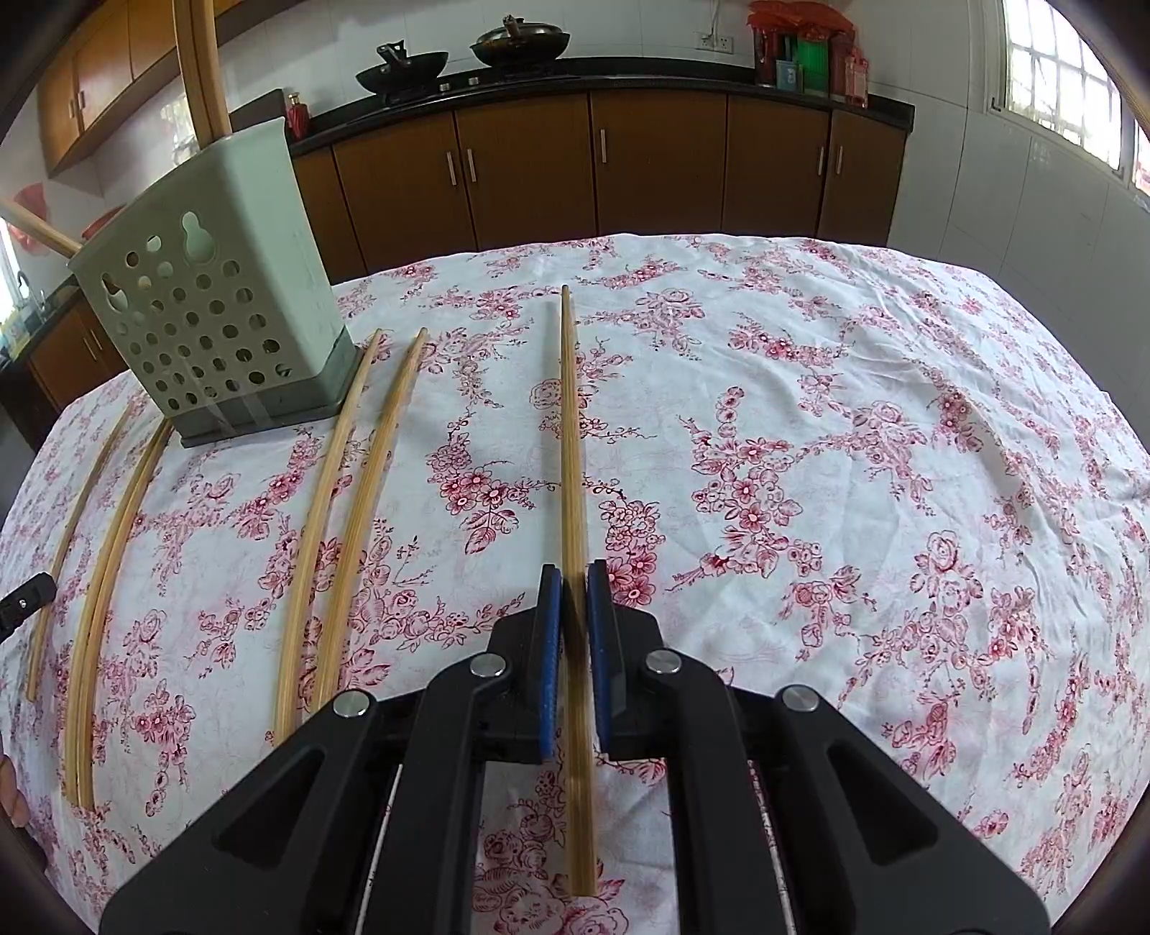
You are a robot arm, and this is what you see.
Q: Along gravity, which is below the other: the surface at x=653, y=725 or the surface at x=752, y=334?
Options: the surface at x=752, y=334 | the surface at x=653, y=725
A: the surface at x=752, y=334
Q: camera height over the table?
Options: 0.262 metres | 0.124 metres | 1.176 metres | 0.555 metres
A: 0.124 metres
